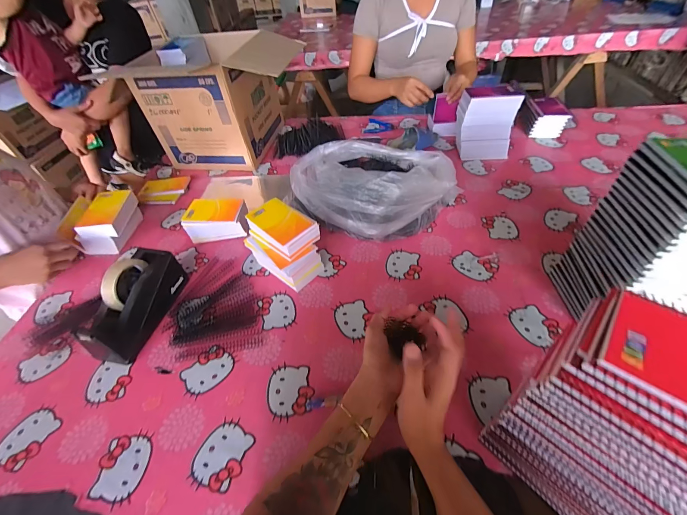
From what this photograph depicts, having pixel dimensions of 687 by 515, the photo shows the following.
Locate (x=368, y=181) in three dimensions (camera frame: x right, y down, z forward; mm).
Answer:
(52, -157, 634)

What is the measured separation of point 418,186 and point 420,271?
0.18m

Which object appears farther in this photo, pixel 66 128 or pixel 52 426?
pixel 66 128

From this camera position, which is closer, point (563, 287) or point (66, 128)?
point (563, 287)

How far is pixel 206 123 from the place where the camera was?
0.88 metres

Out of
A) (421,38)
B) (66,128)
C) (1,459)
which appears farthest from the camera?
(66,128)

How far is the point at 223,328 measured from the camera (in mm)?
585

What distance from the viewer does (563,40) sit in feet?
5.76

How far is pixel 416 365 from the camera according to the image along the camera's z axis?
13.66 inches

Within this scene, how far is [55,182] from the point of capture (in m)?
1.68

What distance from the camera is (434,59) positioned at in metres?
1.10

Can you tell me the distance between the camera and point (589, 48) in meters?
1.81

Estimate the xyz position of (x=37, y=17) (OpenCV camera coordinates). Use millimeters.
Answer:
(-1049, -826, 1057)

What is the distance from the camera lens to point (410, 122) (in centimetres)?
112.1

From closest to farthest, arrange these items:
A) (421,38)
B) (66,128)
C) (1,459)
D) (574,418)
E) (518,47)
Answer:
(574,418)
(1,459)
(421,38)
(66,128)
(518,47)

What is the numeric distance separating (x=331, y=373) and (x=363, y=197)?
0.35m

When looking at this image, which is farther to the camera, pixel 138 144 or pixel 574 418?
pixel 138 144

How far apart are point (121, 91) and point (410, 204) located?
901 millimetres

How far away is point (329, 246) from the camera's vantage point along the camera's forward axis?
710mm

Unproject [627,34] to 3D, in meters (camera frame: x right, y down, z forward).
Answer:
(1.592, -1.251, 1.728)

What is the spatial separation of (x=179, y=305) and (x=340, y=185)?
1.367 ft

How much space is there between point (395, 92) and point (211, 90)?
1.821 feet

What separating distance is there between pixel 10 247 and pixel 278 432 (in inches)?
27.25
